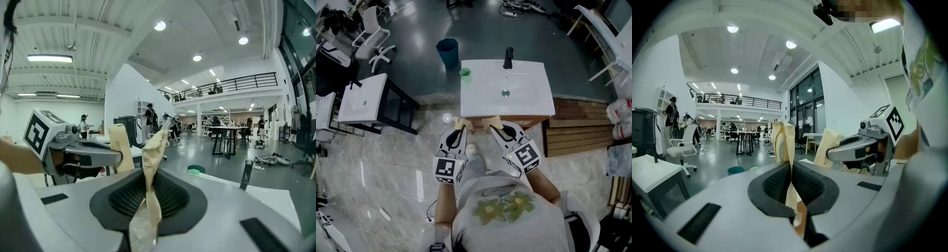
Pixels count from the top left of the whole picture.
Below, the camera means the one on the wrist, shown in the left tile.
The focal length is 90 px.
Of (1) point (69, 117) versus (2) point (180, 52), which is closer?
(1) point (69, 117)

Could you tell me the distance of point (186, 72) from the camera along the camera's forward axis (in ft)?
23.32

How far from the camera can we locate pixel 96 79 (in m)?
2.92

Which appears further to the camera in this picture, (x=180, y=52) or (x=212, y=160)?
(x=180, y=52)

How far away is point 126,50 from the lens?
1.50m

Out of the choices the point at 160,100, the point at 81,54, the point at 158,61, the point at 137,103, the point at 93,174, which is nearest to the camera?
the point at 93,174

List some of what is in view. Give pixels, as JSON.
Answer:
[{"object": "crumpled wrapper", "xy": [152, 148]}]

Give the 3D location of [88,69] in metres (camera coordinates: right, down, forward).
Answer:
(-2.249, -1.875, 2.179)

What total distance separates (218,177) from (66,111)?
6902mm

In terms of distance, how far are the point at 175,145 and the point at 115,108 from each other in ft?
8.68

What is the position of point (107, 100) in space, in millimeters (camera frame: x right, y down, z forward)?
(-1531, -790, 2467)

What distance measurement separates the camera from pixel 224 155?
2.15 meters

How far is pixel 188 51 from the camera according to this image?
16.171 ft

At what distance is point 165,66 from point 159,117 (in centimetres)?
469.4

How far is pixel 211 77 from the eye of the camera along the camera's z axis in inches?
290.74

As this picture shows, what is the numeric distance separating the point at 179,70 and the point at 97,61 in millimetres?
6795

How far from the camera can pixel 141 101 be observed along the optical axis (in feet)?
13.10

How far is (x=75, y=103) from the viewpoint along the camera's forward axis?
406.2 centimetres
